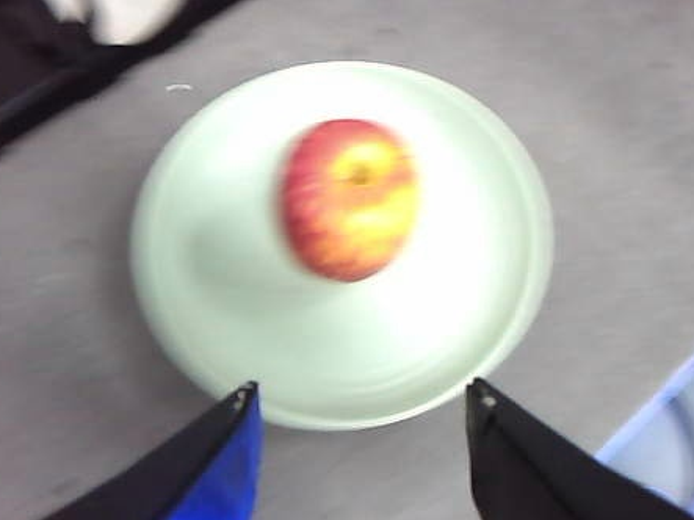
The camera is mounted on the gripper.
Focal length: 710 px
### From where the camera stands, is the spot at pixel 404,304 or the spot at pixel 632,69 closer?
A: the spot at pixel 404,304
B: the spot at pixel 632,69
A

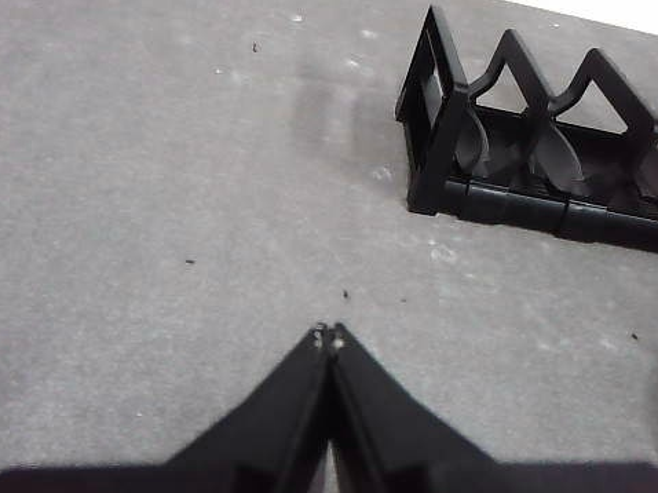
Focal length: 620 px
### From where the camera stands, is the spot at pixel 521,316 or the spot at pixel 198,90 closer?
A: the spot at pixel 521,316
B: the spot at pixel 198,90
A

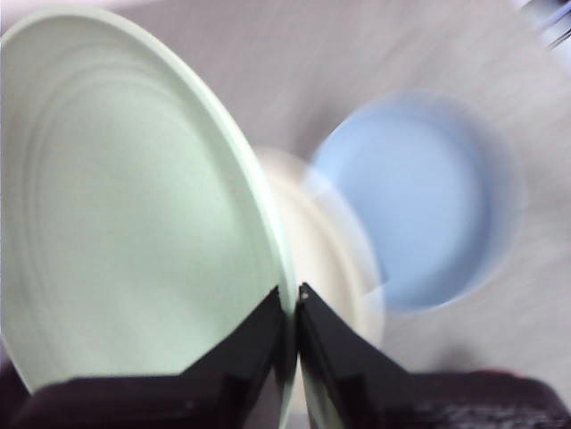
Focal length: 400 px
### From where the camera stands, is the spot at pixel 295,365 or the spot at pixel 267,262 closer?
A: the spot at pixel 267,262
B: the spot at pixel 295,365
B

